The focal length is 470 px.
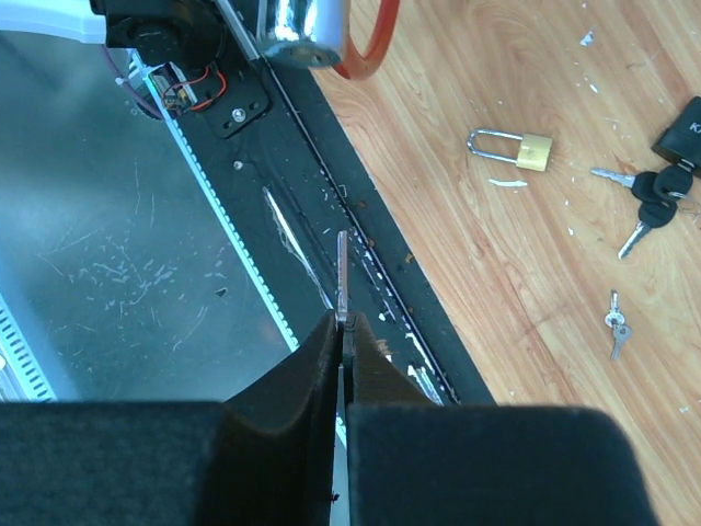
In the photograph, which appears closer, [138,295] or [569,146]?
[569,146]

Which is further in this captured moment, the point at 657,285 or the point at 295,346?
the point at 295,346

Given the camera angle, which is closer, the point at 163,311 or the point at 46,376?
the point at 163,311

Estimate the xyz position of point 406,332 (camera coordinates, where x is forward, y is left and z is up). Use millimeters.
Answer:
(477, -58, -70)

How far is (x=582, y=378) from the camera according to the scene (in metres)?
0.434

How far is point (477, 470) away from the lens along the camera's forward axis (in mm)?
31

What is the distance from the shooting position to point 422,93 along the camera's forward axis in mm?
443

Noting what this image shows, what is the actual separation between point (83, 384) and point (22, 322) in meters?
0.118

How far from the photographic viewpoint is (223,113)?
496 mm

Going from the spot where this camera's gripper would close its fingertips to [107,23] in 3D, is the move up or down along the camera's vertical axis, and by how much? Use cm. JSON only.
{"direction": "up", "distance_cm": 19.9}

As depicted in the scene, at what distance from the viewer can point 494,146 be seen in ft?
1.410

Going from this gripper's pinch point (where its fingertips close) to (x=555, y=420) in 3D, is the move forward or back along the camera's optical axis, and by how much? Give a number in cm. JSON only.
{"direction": "back", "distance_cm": 11.6}

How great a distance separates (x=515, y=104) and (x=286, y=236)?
0.843 ft

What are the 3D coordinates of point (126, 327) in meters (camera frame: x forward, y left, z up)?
(0.572, 0.268, -0.077)

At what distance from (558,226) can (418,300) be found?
0.490 ft

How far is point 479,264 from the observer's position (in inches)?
17.63

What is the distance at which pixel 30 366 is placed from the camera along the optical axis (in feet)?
2.050

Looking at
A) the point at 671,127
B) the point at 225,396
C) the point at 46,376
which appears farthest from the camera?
the point at 46,376

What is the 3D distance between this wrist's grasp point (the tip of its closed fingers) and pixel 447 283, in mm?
324

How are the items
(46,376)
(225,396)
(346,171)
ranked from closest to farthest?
(346,171) < (225,396) < (46,376)

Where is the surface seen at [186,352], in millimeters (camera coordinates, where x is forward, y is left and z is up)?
(552, 189, -103)

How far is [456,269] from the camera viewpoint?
1.491ft

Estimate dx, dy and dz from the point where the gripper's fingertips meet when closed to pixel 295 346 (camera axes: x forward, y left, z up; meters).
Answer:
(0.363, 0.058, -0.072)

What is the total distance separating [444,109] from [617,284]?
225 mm

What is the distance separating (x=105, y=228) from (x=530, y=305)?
1.582 ft

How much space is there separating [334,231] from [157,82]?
0.260 metres

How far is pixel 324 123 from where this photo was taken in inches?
19.03
